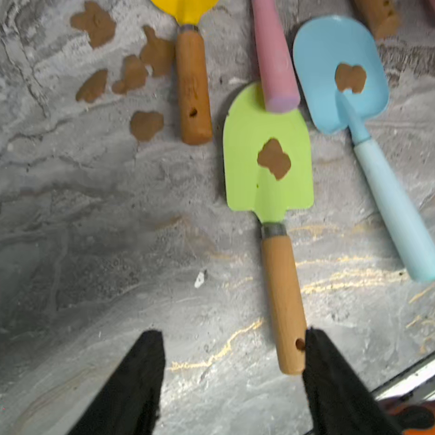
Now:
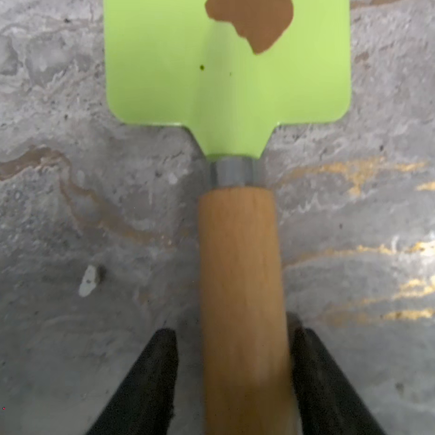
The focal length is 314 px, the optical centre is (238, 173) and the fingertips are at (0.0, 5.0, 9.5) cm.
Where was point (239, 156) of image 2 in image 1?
[276, 223]
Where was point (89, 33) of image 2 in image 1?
[201, 164]
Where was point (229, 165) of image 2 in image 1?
[273, 227]
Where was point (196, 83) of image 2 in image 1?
[255, 192]
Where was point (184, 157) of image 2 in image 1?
[245, 222]
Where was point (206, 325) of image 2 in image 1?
[267, 298]
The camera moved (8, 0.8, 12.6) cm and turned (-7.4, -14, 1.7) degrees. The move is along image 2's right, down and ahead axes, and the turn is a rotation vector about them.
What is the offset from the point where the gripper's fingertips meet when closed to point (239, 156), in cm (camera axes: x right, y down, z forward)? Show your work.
Match in image 1: (276, 223)
Lens distortion: small
Without the rotation = (276, 223) rotated by (7.4, 14, -1.7) degrees = (358, 181)
Disparity in x = 358 - 239 = 119 px
Pixels from centre = 358 - 238 = 120 px
Depth = (focal length * move right - pixels from centre * move ahead) / disparity = (314 * 8 - 120 * 12.6) / 119 = (2512 - 1512) / 119 = 1000 / 119 = 8.4 cm
Right of the camera = (x - centre x) * depth / focal length = (239 - 238) * 8.4 / 314 = 0.0 cm
Down from the camera = (y - centre y) * depth / focal length = (156 - 173) * 8.4 / 314 = -0.5 cm
Offset = (right, down, depth) - fingertips = (0.0, -0.5, 8.4) - (0.0, 5.0, 9.5) = (0.0, -5.5, -1.1) cm
Between the fingers? no
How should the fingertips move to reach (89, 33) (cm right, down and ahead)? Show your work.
Match in image 1: (201, 164)
Lens distortion: small
Without the rotation = (201, 164) rotated by (7.4, 14, -1.7) degrees = (277, 123)
Disparity in x = 277 - 89 = 188 px
Pixels from centre = 277 - 238 = 39 px
Depth = (focal length * move right - pixels from centre * move ahead) / disparity = (314 * 8 - 39 * 12.6) / 188 = (2512 - 491.4) / 188 = 2020.6 / 188 = 10.7 cm
Right of the camera ≈ -5.1 cm
Down from the camera ≈ -4.4 cm
Offset = (right, down, depth) - fingertips = (-5.1, -4.4, 10.7) - (0.0, 5.0, 9.5) = (-5.1, -9.4, 1.2) cm
Between the fingers? no
